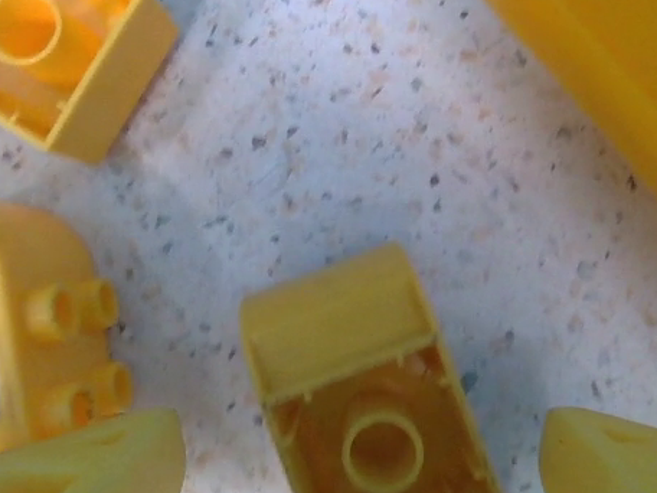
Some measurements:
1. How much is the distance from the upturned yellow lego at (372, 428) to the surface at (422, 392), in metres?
about 0.011 m
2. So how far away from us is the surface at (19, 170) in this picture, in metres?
about 0.116 m
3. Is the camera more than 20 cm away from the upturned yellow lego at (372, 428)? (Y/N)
N
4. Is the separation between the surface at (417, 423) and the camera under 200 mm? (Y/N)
Y
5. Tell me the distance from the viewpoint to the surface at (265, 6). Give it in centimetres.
about 11.5 cm
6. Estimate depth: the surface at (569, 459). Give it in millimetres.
about 82 mm
